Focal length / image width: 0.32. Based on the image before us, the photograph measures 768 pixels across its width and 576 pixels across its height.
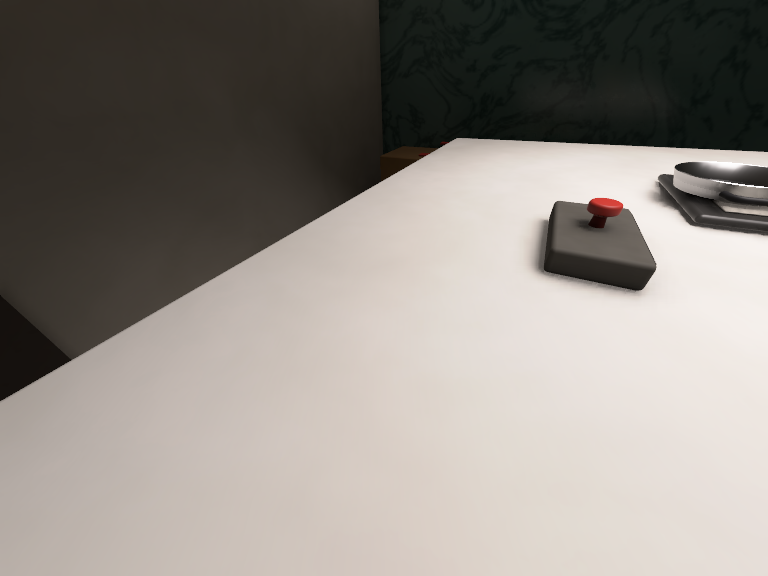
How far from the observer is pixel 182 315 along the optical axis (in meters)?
0.298

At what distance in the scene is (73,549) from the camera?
0.147 metres

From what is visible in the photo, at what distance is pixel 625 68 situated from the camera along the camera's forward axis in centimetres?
151.4

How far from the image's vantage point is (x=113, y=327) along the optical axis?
40.09 inches

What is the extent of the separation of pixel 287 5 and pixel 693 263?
1816 millimetres

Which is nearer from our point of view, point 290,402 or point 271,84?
point 290,402

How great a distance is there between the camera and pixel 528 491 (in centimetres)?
16.2

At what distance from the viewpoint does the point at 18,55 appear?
27.50 inches

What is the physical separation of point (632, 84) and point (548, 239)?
76.97 inches

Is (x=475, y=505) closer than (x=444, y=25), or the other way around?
(x=475, y=505)

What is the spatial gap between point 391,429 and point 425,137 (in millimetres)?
2395

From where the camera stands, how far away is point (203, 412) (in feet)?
0.681

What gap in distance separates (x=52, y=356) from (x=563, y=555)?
1.315 m

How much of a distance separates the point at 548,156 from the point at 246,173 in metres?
1.273

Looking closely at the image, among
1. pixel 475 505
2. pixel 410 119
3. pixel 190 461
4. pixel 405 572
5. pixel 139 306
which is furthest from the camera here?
pixel 410 119

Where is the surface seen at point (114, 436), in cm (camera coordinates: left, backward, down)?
(19.1, -19.5, 10.5)

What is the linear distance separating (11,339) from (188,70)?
1031 mm

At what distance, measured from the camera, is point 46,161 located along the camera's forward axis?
78.1 centimetres

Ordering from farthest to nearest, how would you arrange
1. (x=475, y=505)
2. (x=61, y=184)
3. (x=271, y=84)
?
(x=271, y=84) > (x=61, y=184) > (x=475, y=505)

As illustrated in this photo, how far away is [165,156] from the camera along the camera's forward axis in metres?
1.025

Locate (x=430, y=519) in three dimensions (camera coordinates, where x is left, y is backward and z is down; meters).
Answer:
(-0.026, -0.153, 0.129)

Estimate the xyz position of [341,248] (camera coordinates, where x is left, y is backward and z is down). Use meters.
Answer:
(0.063, -0.408, -0.059)
